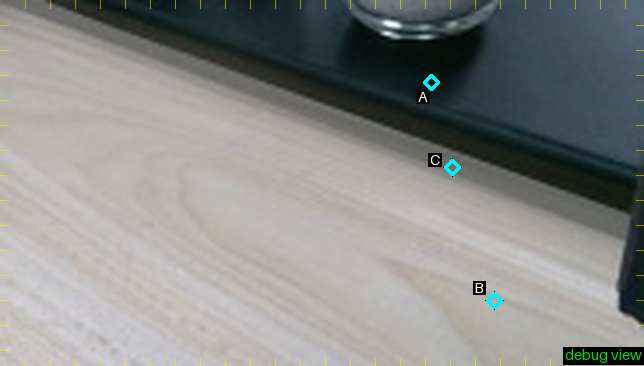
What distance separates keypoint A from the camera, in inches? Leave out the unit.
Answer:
10
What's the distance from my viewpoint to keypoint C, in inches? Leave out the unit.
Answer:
10
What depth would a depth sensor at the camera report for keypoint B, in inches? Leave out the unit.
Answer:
8
